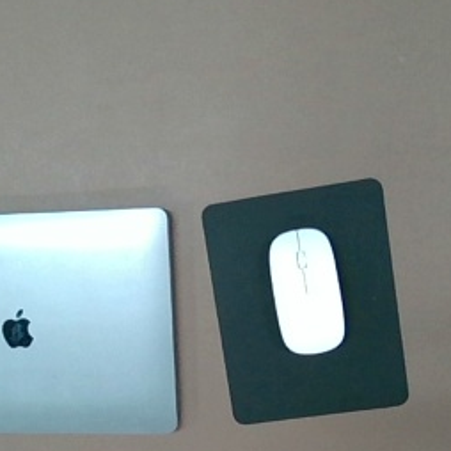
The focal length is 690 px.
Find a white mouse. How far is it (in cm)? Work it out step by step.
Position in the image: (302, 263)
Edges: (296, 229), (317, 353)
Size in the image = sqrt((317 - 296)^2 + (353 - 229)^2) = 126 px
True size: about 11.3 cm
Distance = focal length * true size / size in the image = 690 * 11.3 / 126 = 61.9 cm
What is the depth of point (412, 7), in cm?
58.9
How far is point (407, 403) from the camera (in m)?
0.638
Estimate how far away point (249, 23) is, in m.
0.606
